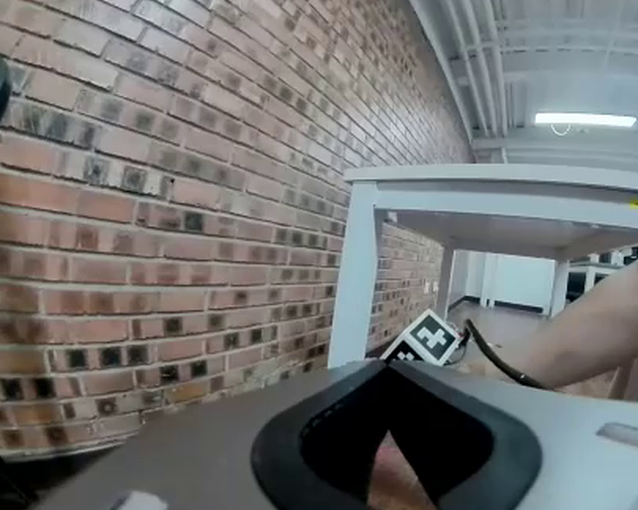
### I need to know which of point x=330, y=148 and point x=356, y=336 is farther from the camera.
point x=330, y=148

### Next, the distance between point x=356, y=336 and point x=504, y=87. (Unit: cm)
roughly 320.9 centimetres

### How much greater is the camera distance to point x=427, y=274 than to point x=385, y=334? (Unit: cm)
roughly 46.5 centimetres

### Estimate depth: point x=504, y=87. (Unit: cm)
roughly 181.6 centimetres

### Does point x=366, y=109 fall at a range of less than 200 centimetres from the camera? (Y/N)
Y

### What's the z-distance of point x=600, y=197 from the camera? (Unit: cm)
roughly 16.3 centimetres

### Estimate the true distance between point x=385, y=334 and point x=600, y=197. (Unit: cm)
roughly 130.1 centimetres

